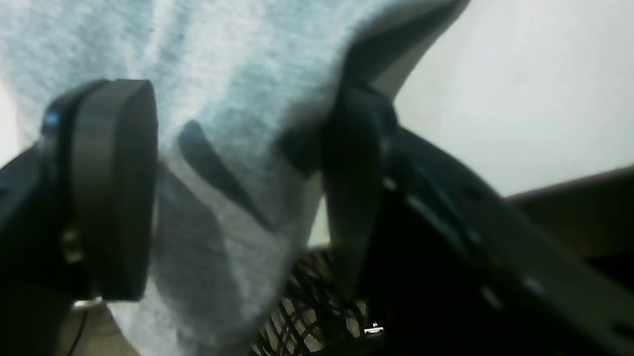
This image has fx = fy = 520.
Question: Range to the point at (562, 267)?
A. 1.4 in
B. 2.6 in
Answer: B.

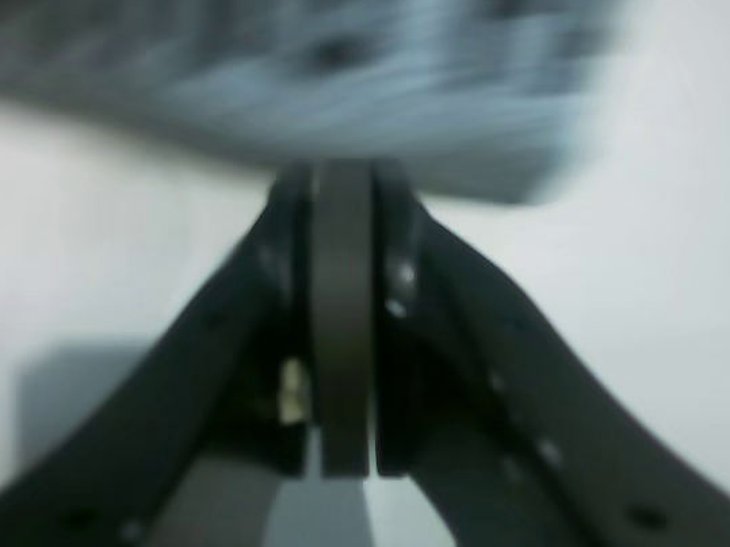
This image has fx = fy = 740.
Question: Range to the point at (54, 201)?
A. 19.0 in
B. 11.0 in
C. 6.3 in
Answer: C.

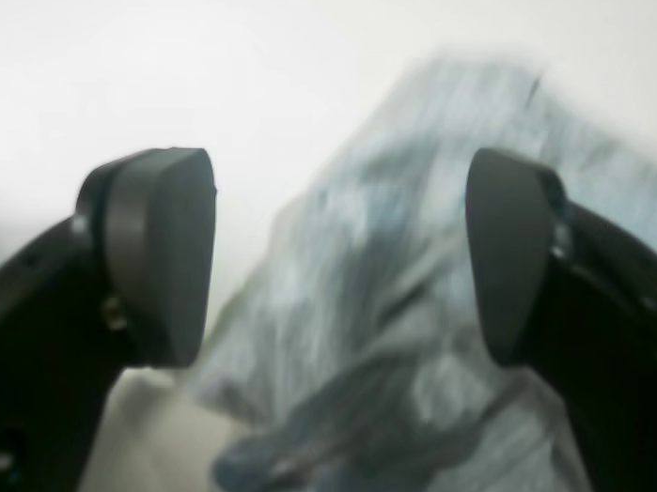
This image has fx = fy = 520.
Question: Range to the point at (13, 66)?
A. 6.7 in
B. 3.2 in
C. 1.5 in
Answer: A.

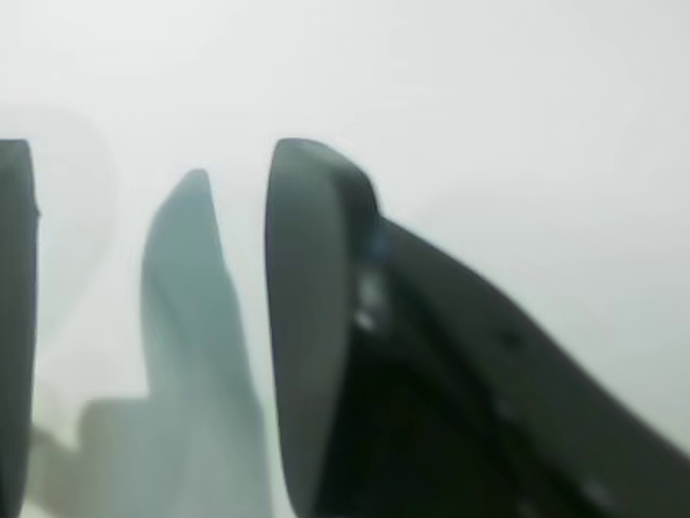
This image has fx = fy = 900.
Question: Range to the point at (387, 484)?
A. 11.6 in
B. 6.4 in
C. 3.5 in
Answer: C.

